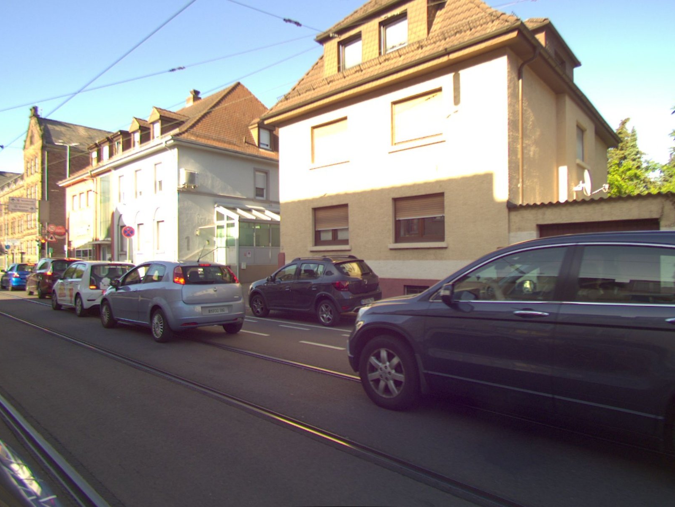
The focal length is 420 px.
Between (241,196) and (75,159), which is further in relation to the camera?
(75,159)

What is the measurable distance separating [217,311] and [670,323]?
675 centimetres

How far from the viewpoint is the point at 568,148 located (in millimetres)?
13741

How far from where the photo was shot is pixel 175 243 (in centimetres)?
2258

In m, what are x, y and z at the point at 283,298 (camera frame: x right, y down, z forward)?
(-1.38, 1.13, 10.86)

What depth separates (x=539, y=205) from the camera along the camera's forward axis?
33.5 ft

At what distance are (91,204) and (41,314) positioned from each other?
22630 millimetres

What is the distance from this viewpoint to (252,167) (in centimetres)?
2608

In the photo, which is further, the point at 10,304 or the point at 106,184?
the point at 106,184

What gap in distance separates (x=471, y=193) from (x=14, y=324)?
11700 millimetres

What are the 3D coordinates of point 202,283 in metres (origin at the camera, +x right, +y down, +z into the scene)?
(-2.47, 0.53, 7.76)

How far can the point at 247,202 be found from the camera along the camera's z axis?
1014 inches

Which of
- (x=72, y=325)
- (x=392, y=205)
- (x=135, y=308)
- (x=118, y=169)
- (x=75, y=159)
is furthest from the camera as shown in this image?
(x=75, y=159)

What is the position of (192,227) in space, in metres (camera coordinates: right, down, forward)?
(-7.90, -1.38, 23.14)

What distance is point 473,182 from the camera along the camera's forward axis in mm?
11219

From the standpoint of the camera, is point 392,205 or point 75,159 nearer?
point 392,205

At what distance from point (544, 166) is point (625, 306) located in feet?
37.2

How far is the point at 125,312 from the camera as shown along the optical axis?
8472 millimetres

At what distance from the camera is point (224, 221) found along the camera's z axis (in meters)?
23.3

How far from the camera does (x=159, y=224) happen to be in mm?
24415

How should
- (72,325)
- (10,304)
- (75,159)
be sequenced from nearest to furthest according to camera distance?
1. (72,325)
2. (10,304)
3. (75,159)

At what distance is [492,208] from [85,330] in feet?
32.5

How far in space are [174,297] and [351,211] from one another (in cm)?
781
